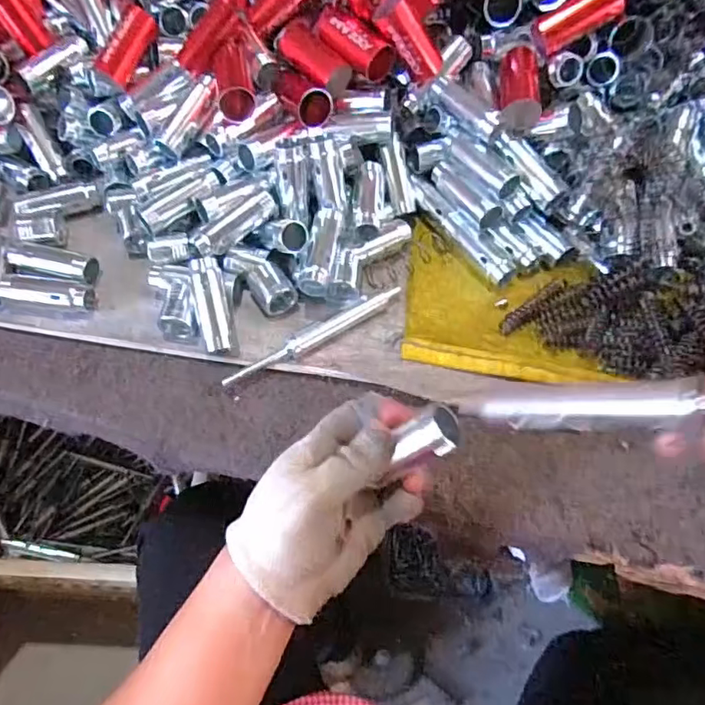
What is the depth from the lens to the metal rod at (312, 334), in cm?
41.4
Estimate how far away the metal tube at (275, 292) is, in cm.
43.3
